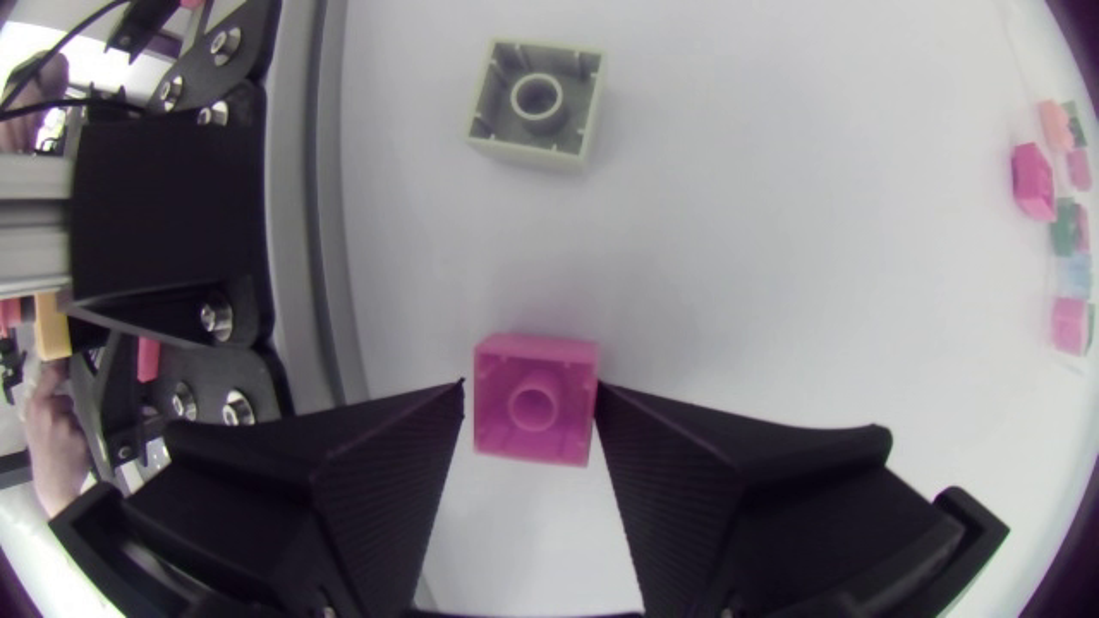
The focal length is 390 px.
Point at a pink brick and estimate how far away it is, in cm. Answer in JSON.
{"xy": [536, 399], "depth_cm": 11.4}
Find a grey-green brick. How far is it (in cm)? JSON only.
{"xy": [536, 100], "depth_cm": 9.7}
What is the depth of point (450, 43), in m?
0.12
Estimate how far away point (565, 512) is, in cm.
12.3
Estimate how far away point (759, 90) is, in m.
0.10
